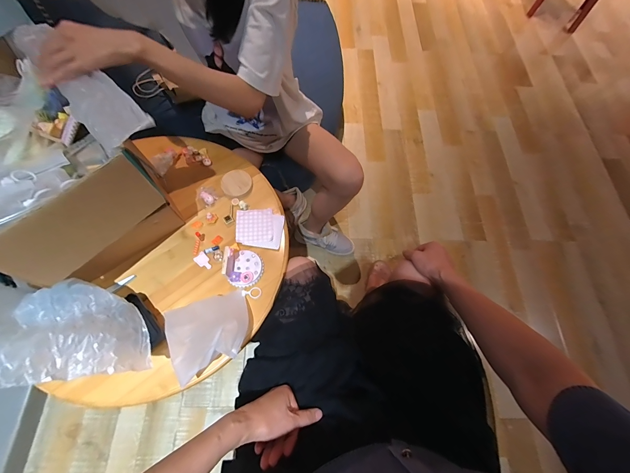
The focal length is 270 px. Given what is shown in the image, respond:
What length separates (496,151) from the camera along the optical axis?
1.25m

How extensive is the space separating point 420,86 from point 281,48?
1.06 meters

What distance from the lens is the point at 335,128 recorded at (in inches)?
49.21

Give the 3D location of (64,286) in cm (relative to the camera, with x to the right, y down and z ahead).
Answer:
(-40.7, 8.1, 44.2)

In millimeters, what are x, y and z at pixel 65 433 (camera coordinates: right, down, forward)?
(-770, 607, 839)

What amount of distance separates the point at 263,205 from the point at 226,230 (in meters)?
0.10

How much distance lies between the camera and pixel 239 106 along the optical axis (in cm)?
56.9

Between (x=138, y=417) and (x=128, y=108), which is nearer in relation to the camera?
(x=128, y=108)

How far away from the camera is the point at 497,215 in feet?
3.79

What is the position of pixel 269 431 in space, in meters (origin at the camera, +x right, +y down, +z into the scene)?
(-0.064, 0.273, 0.382)

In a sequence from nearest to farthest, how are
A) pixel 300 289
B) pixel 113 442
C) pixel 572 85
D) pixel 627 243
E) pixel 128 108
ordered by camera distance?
pixel 128 108 < pixel 300 289 < pixel 113 442 < pixel 627 243 < pixel 572 85

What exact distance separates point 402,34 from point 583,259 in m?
1.42

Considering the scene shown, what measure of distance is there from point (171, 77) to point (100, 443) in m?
1.07

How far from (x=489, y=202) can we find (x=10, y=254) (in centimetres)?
142.6

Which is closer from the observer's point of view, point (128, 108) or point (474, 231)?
point (128, 108)

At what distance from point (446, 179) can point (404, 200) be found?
0.22 metres

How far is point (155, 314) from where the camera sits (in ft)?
1.69

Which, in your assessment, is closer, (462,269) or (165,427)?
(165,427)

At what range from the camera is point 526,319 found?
1.02 meters

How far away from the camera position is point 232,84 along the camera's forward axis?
1.751ft

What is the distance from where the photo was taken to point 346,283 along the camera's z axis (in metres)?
1.05

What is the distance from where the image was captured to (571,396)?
11.49 inches

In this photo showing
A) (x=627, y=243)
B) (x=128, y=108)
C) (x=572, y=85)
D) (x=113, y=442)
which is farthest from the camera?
(x=572, y=85)
